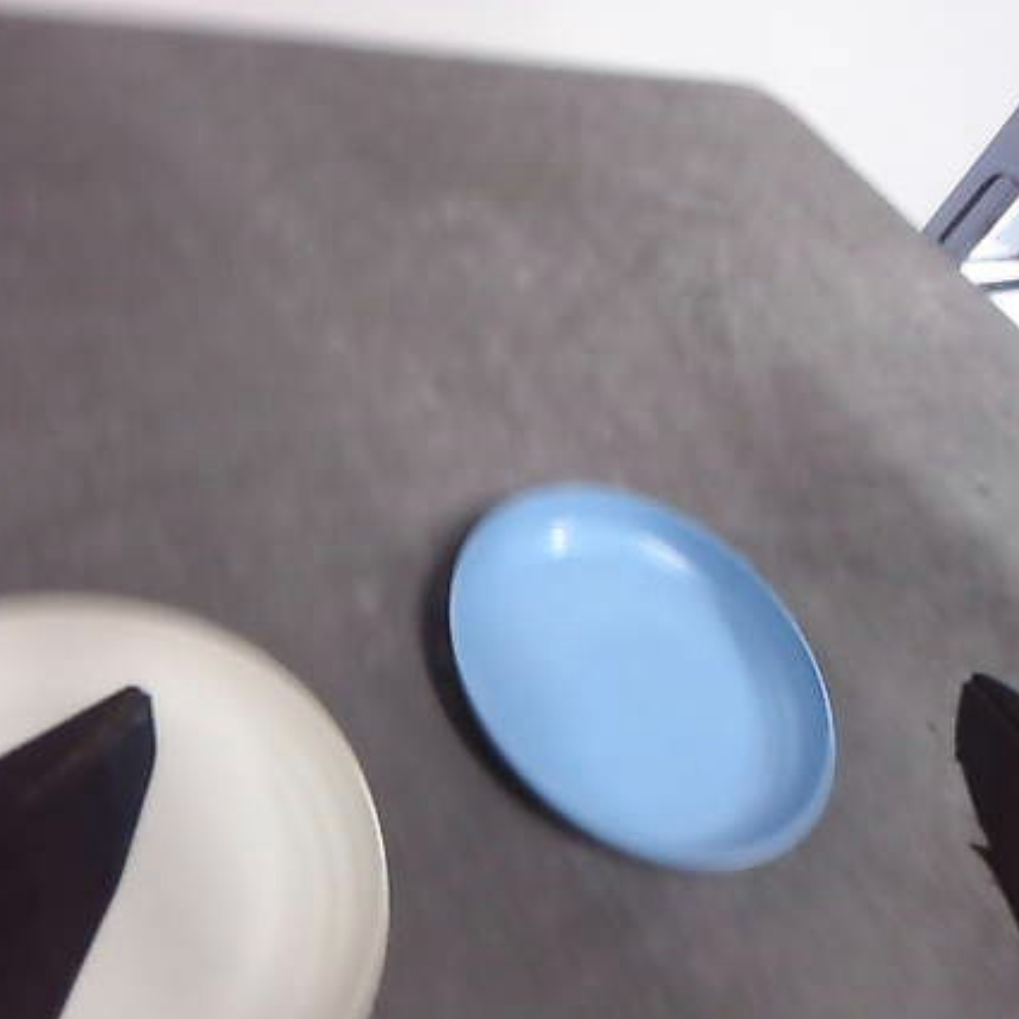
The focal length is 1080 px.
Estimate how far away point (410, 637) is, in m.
0.48
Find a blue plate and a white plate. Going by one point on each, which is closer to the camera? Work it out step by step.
Blue plate: pixel (642, 675), depth ≈ 52.4 cm
White plate: pixel (247, 914), depth ≈ 37.3 cm
Depths: 37.3 < 52.4
Closer: white plate
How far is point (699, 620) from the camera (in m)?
0.56
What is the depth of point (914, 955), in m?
0.49
